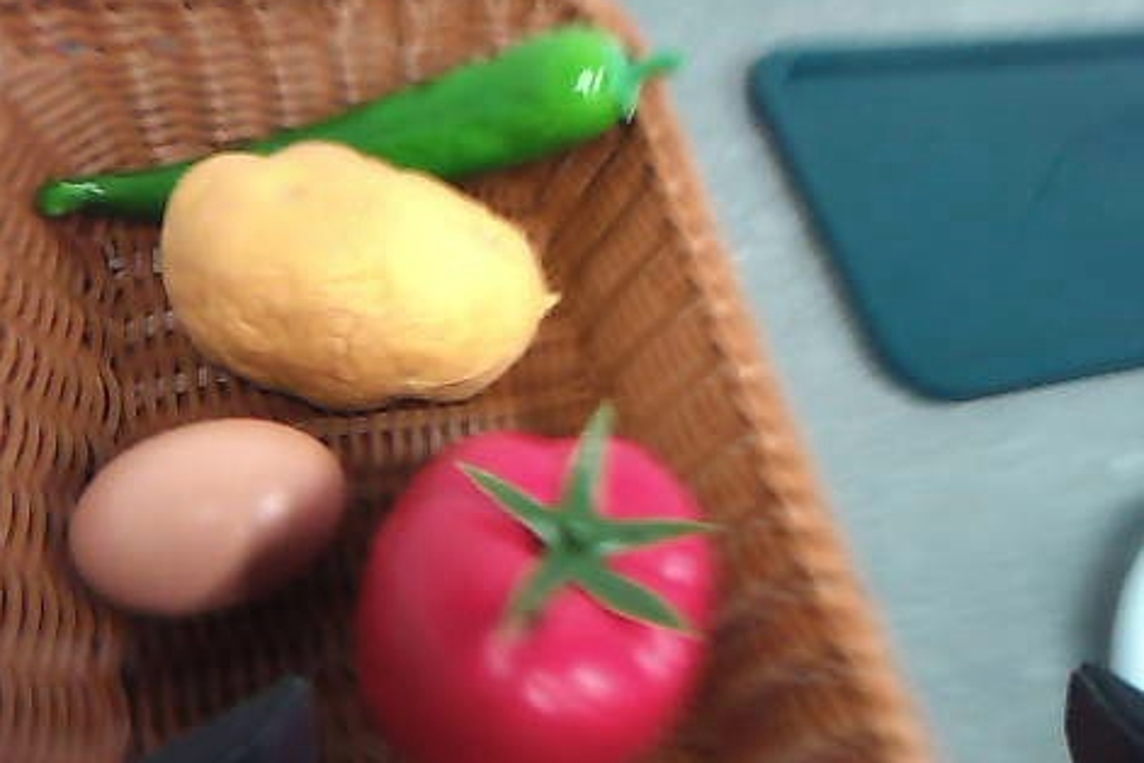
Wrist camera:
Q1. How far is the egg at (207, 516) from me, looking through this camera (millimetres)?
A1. The camera is 250 millimetres from the egg at (207, 516).

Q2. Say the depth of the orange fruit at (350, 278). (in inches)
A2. It's roughly 10.5 inches from the lens.

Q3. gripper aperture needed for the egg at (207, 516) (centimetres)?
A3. It measures about 4.2 centimetres.

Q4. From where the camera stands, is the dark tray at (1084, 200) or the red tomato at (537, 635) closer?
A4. The red tomato is in front.

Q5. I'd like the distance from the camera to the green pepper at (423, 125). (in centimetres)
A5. Estimated at 31.7 centimetres.

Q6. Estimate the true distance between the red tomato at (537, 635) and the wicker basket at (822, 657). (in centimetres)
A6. Roughly 7.0 centimetres.

